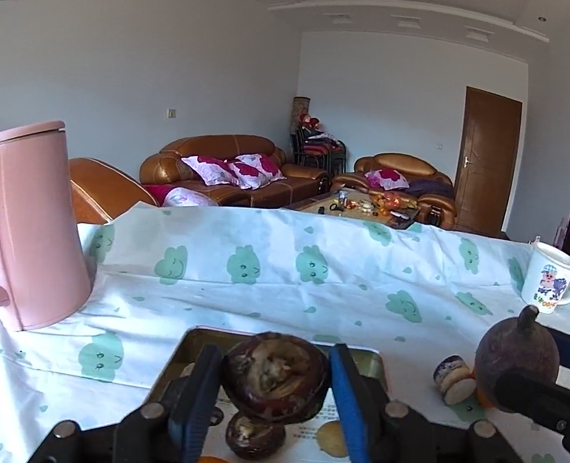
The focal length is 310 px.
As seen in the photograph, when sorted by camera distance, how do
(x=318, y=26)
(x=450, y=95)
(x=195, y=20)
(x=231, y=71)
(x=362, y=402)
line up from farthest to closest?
(x=318, y=26) → (x=450, y=95) → (x=231, y=71) → (x=195, y=20) → (x=362, y=402)

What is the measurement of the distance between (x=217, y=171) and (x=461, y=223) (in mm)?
3443

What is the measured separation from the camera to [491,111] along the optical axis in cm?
336.5

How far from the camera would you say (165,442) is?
0.199 feet

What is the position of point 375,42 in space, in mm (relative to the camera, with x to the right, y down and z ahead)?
(1377, -2947, 3867)

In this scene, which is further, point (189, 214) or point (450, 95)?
point (450, 95)

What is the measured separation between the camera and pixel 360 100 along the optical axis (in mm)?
4206

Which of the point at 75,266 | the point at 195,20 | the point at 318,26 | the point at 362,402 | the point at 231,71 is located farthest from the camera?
the point at 318,26

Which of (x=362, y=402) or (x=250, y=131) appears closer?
(x=362, y=402)

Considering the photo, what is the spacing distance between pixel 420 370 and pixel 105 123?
8.672 ft

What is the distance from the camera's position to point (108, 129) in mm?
2121

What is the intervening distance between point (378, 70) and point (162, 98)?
10.256 feet

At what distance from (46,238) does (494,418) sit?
46.8 cm

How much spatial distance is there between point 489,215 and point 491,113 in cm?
149.4

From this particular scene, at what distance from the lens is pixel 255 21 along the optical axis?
3330 millimetres

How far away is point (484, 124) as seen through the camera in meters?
3.467

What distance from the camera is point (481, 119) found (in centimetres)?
347.0

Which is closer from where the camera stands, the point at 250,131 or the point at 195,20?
the point at 195,20

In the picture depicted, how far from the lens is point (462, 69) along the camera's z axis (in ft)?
11.162

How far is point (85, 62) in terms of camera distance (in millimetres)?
1742

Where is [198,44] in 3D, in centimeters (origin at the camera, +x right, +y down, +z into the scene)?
(-87.3, -203.1, 270.8)

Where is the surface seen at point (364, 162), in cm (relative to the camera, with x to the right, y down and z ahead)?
(108.9, -98.0, 405.8)

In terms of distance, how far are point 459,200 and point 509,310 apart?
13.686ft
